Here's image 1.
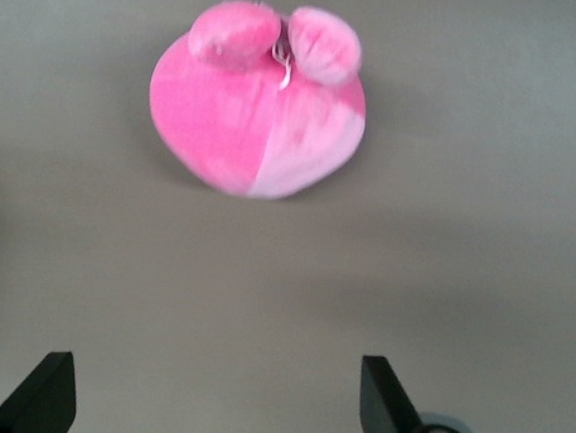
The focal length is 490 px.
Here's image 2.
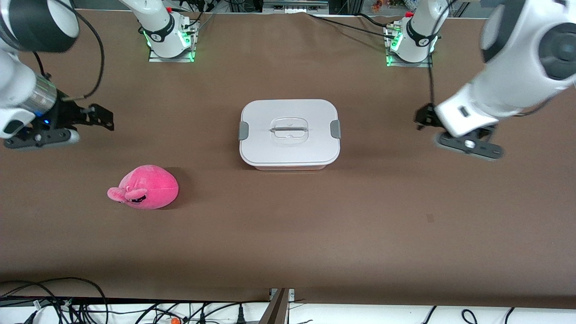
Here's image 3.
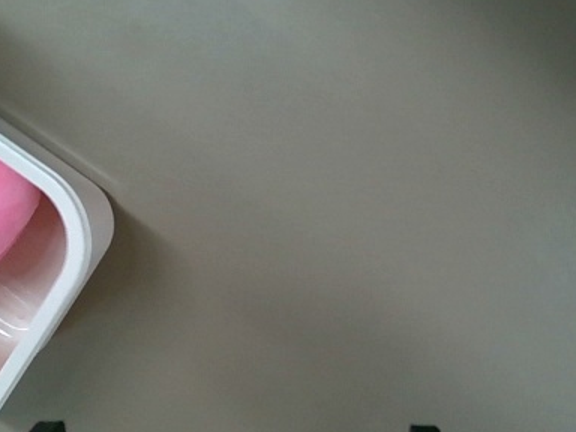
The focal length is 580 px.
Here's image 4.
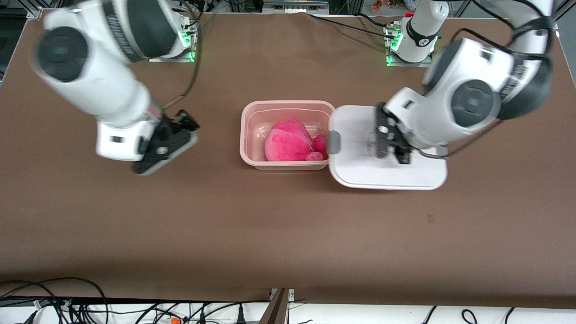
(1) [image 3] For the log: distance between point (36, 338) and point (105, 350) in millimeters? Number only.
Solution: 161
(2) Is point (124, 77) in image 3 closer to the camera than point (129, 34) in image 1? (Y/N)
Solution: N
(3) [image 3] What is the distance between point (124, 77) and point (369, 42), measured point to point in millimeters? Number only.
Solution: 225
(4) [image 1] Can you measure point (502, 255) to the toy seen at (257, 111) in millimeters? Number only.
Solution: 330
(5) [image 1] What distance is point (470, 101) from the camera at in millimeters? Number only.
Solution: 496
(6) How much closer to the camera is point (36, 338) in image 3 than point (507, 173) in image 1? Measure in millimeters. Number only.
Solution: 111
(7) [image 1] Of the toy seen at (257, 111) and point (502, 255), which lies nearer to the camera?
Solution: toy seen at (257, 111)
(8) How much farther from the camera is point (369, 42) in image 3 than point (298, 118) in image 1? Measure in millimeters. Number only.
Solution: 154
